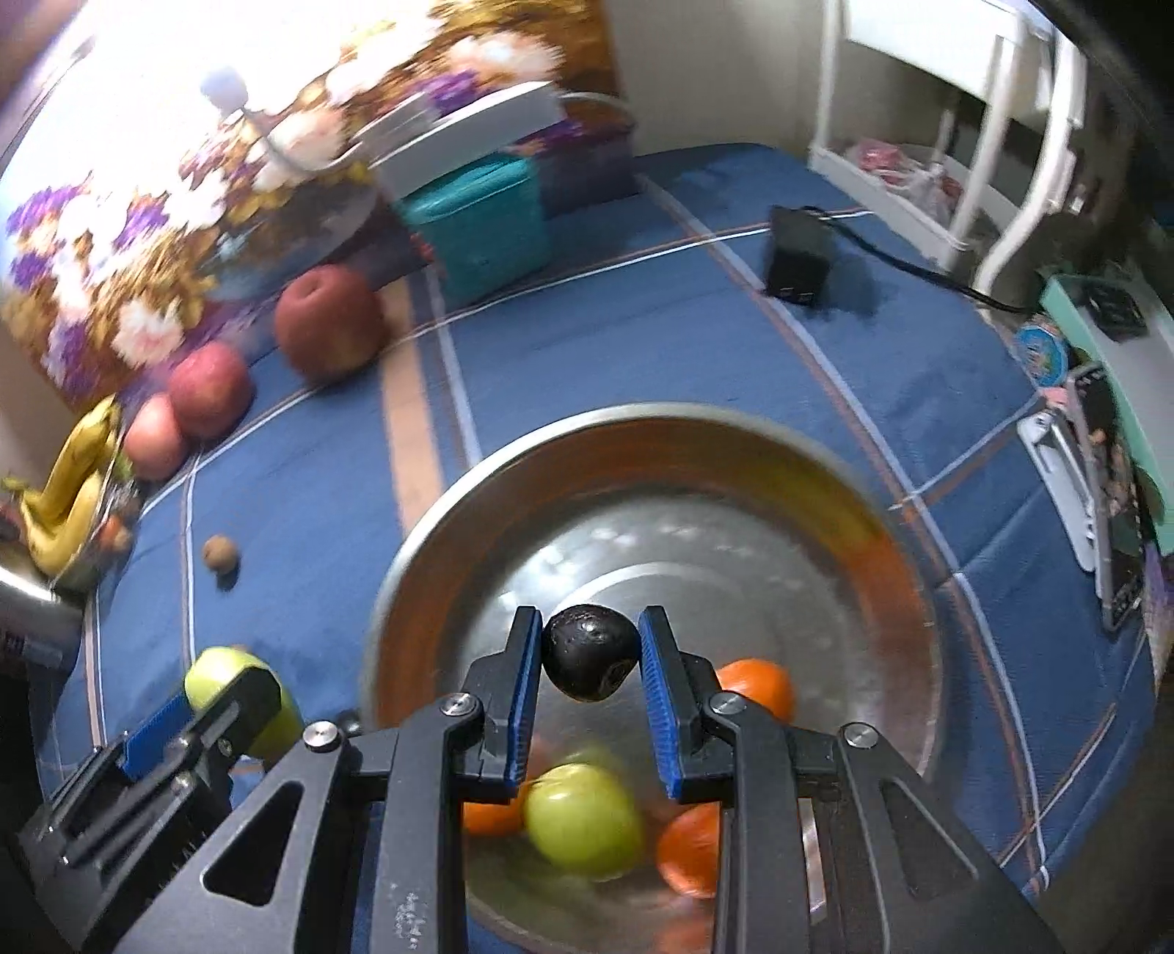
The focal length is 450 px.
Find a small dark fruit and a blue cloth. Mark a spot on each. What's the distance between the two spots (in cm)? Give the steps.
Small dark fruit: at (588, 643), depth: about 10.9 cm
Blue cloth: at (894, 372), depth: about 21.6 cm
Gap across the image: about 21.8 cm
Depth gap = 21.6 - 10.9 = 10.7 cm
Distance = sqrt(gap across the image^2 + depth gap^2) = sqrt(21.8^2 + 10.7^2) = 24.3 cm
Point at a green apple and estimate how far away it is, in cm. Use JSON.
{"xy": [585, 823], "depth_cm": 12.4}
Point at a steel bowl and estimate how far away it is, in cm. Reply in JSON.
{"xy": [715, 514], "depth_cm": 19.5}
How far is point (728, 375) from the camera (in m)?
0.23
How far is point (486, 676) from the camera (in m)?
0.09
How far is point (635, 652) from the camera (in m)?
0.11
